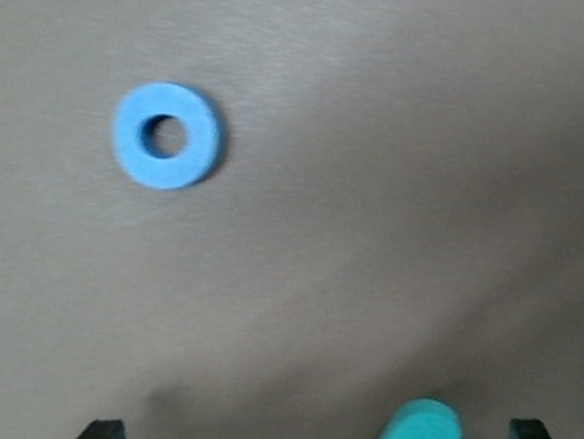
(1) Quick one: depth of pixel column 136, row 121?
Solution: 0.155 m.
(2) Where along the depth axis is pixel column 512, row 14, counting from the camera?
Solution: 0.143 m.
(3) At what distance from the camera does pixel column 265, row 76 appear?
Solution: 0.155 m.
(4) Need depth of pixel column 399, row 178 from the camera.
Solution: 0.154 m.
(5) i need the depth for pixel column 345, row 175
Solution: 0.156 m.
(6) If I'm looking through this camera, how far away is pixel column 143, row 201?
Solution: 0.164 m.
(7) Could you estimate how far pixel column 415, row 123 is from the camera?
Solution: 0.151 m.
